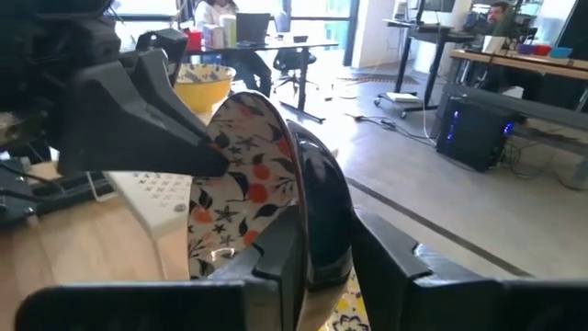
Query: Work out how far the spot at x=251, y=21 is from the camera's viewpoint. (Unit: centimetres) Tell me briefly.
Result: The spot at x=251, y=21 sits 229.8 centimetres from the camera.
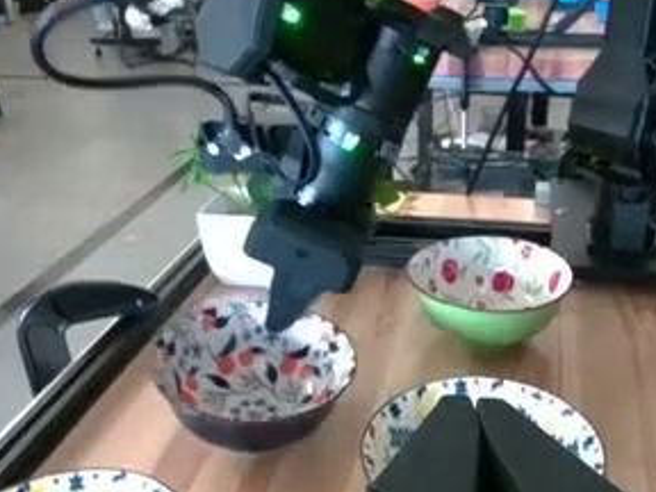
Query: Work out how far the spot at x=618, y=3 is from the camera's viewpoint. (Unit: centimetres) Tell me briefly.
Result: The spot at x=618, y=3 sits 54.8 centimetres from the camera.
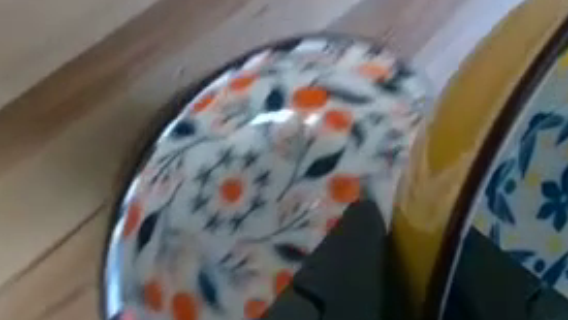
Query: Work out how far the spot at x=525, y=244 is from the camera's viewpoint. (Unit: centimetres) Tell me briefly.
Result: The spot at x=525, y=244 sits 12.5 centimetres from the camera.
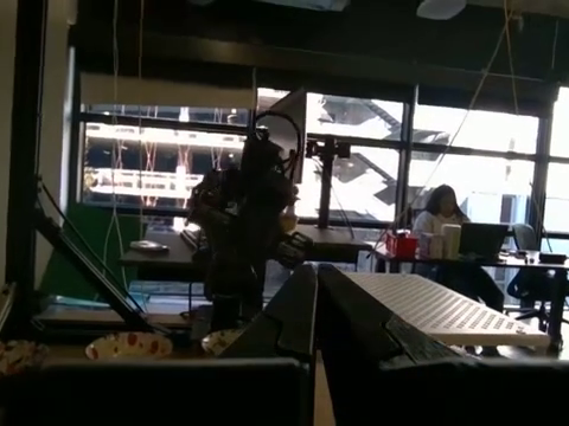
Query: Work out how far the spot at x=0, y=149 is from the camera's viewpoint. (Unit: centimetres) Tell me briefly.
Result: The spot at x=0, y=149 sits 274.6 centimetres from the camera.
